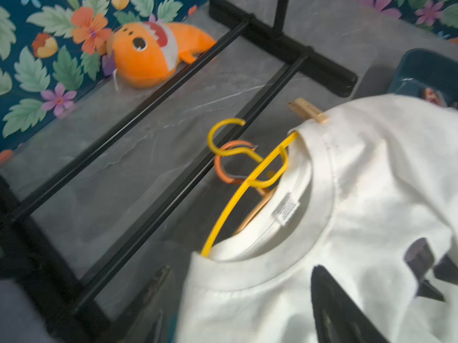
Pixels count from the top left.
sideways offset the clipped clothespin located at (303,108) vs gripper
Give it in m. Right: 0.079 metres
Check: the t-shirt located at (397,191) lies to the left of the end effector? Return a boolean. False
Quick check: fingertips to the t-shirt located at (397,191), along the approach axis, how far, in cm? 13.6 centimetres
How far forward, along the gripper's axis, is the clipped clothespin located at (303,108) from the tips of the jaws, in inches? 9.1 inches
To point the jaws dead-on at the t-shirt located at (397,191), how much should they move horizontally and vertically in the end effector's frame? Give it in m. Right: 0.168 metres, down: 0.057 metres
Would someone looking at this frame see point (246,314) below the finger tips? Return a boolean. True
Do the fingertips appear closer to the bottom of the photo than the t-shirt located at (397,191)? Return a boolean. True
